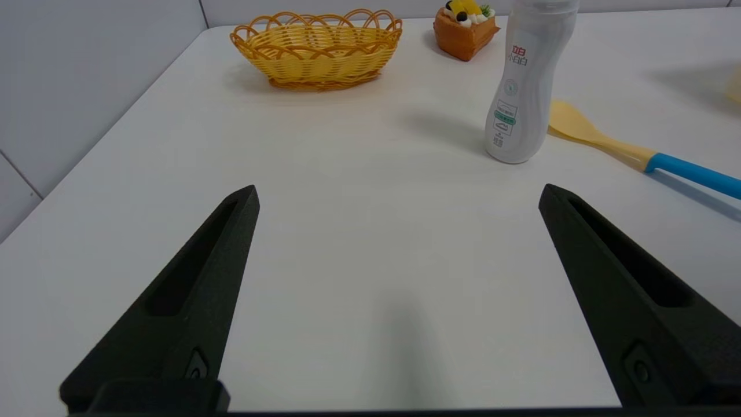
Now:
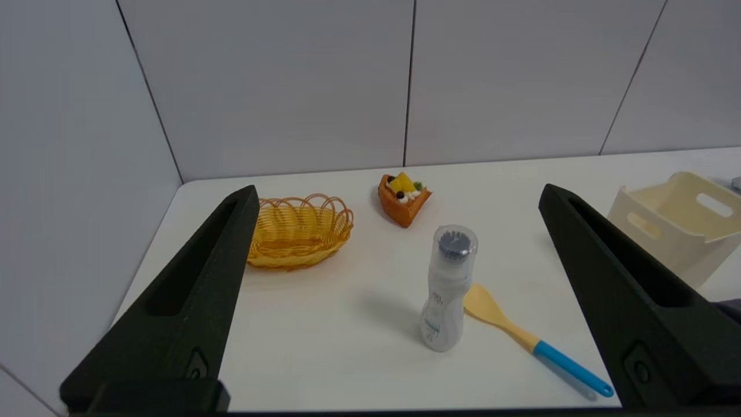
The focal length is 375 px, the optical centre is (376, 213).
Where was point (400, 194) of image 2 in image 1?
[462, 16]
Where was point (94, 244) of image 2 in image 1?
[88, 22]
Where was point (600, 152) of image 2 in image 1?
[728, 3]
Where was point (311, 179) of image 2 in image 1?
hidden
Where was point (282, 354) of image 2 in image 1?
[306, 158]
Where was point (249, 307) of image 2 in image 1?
[271, 119]
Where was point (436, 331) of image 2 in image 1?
[510, 123]
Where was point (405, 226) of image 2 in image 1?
[466, 59]
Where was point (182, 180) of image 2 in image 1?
[207, 25]
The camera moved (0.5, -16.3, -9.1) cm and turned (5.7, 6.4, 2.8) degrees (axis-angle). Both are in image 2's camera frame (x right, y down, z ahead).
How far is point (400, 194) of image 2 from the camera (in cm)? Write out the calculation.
Same point in image 1: (462, 16)
Lens distortion: small
With the camera's turn undone = (462, 16) rotated by (-5.7, -6.4, -2.8) degrees = (408, 62)
Disparity in y = 62 - 194 = -132 px
Pixels from centre = 62 - 213 = -151 px
Depth = (focal length * move down - pixels from centre * move ahead) / disparity = (375 * (-16.3) - (-151) * (-9.1)) / (-132) = (-6112.5 - 1374.1) / (-132) = -7486.6 / (-132) = 56.7 cm
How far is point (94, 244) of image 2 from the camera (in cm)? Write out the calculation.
Same point in image 1: (88, 22)
Lens distortion: small
With the camera's turn undone = (88, 22) rotated by (-5.7, -6.4, -2.8) degrees = (21, 67)
Disparity in y = 67 - 244 = -177 px
Pixels from centre = 67 - 213 = -146 px
Depth = (focal length * move down - pixels from centre * move ahead) / disparity = (375 * (-16.3) - (-146) * (-9.1)) / (-177) = (-6112.5 - 1328.6) / (-177) = -7441.1 / (-177) = 42.0 cm
